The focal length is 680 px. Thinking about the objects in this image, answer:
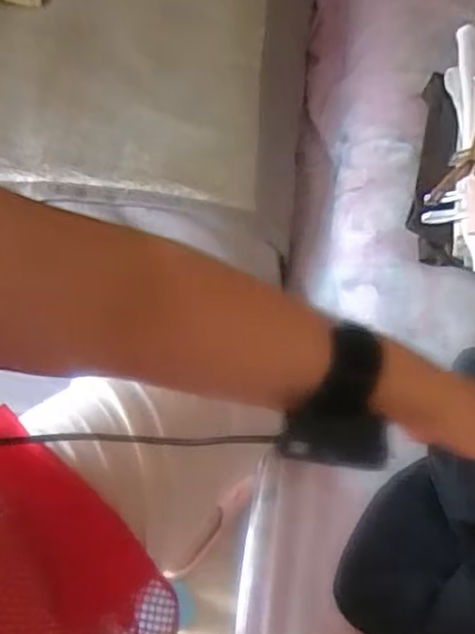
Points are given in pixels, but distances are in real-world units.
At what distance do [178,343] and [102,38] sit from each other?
70.2cm

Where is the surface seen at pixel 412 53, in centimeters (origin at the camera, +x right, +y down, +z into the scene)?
(22.5, -32.0, 92.1)

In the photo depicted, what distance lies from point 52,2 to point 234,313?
750 millimetres

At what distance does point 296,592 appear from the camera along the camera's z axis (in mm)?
625

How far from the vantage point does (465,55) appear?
2.504ft

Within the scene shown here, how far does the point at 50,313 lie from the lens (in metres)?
0.390

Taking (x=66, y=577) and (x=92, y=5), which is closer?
(x=66, y=577)

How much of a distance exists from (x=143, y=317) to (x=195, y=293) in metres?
0.034

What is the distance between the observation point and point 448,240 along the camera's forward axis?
2.416 ft

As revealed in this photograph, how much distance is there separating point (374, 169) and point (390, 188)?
0.136ft

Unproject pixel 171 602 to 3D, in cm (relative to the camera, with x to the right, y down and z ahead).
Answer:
(-5.4, 23.6, 52.3)

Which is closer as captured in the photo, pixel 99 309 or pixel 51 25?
pixel 99 309

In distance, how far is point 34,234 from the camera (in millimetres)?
371

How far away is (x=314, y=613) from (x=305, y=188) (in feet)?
1.780

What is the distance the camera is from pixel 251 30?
972 mm

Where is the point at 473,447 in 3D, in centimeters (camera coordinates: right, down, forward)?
(16.7, 9.4, 45.8)

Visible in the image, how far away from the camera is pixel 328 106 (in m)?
0.955

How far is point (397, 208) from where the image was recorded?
2.627ft

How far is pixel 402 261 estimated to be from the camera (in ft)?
2.499

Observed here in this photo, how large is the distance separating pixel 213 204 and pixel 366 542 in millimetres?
432
